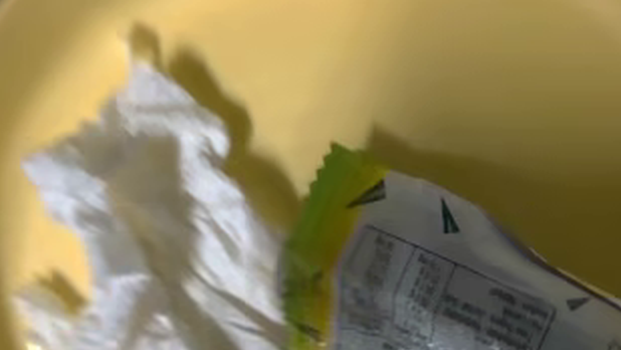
Compute the depth difference, pixel [31, 83] minus pixel [597, 310]. Answer: 3.8 cm
is pixel [477, 99] closer than 20 cm to the camera Answer: yes
Report the depth value at pixel [541, 143]. Answer: 13.2 cm
What's the depth of pixel [37, 79] in this frame? Answer: 14.5 cm
